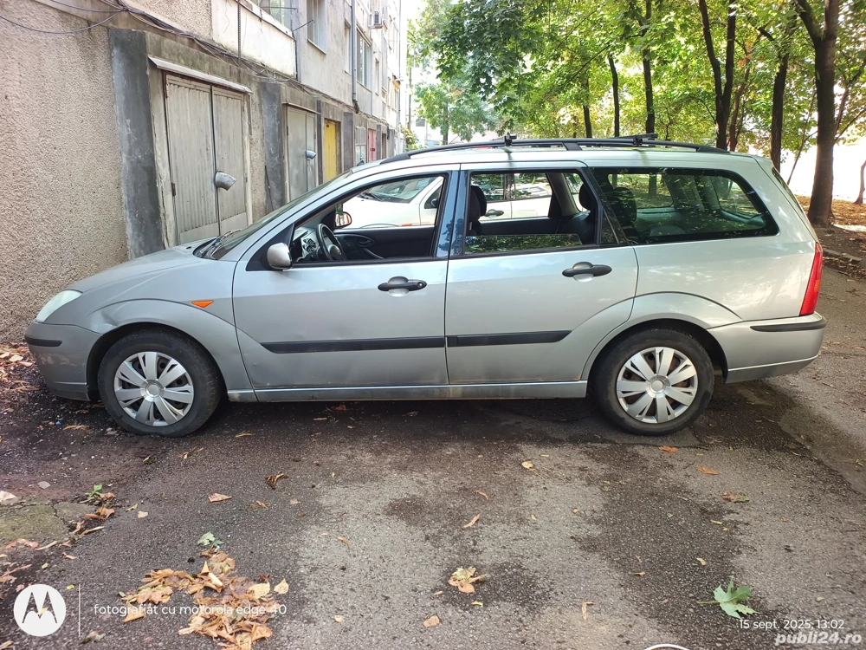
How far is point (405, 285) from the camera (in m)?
2.93
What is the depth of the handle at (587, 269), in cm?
292.3
